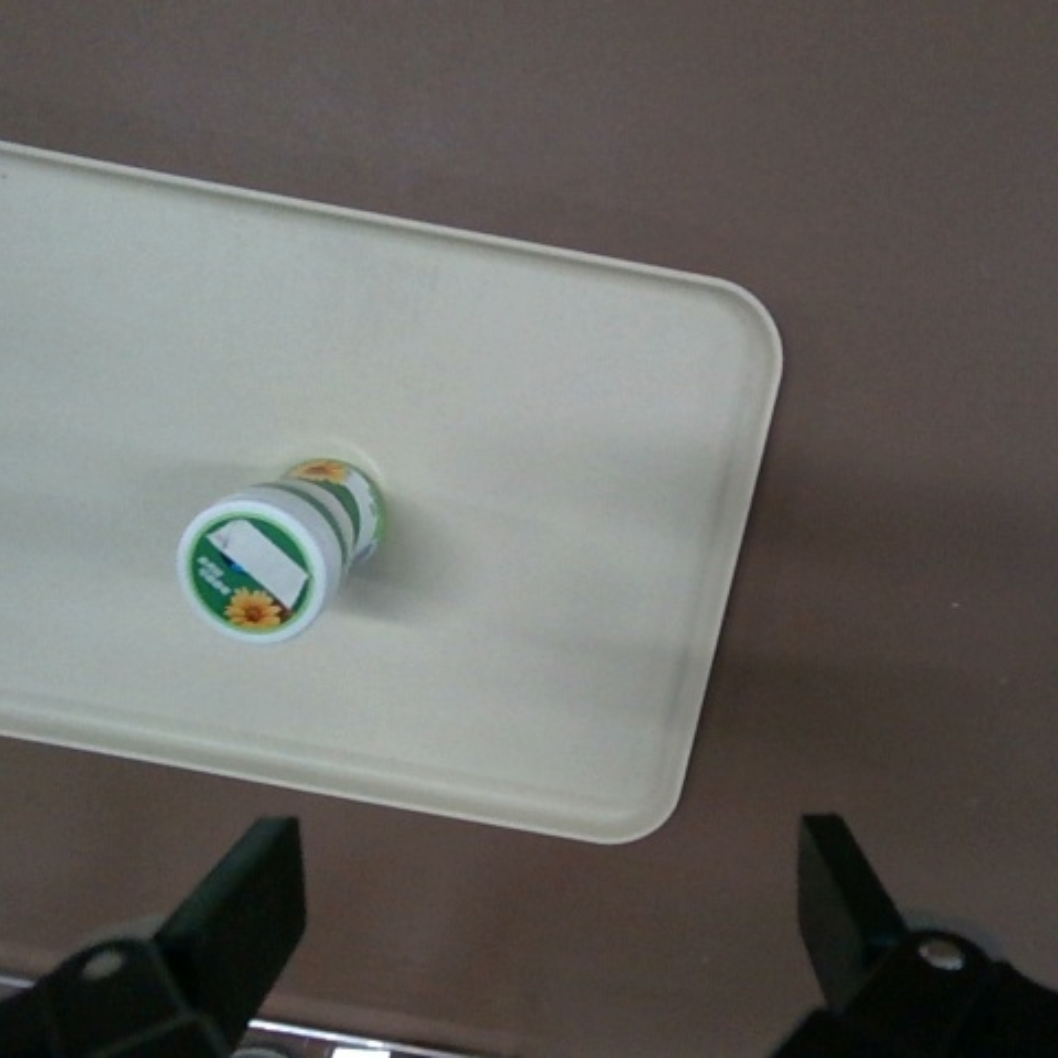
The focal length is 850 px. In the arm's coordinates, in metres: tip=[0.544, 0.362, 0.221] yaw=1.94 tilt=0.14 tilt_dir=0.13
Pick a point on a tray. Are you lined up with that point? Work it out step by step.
Tray: pixel (124, 342)
Spot straight below the gripper: (604, 514)
Gap right in the picture ≈ -0.205 m
Gap up in the picture ≈ 0.080 m
Picture right, in the arm's axes = (cos(yaw), sin(yaw)) = (cos(1.94), sin(1.94)) = (-0.361, 0.933)
Picture up, in the arm's axes = (-sin(yaw), cos(yaw)) = (-0.933, -0.361)
Move = gap right · picture right + gap up · picture up = -0.205 · (-0.361, 0.933) + 0.080 · (-0.933, -0.361) = (-0.001, -0.220) m
New position = tip + move = (0.544, 0.362) + (-0.001, -0.220) = (0.543, 0.142) m
Length of the move = √((-0.001)² + (-0.220)²) = 0.220 m
Lined up (within 0.02 m)? 0.220 ≥ 0.02, so no
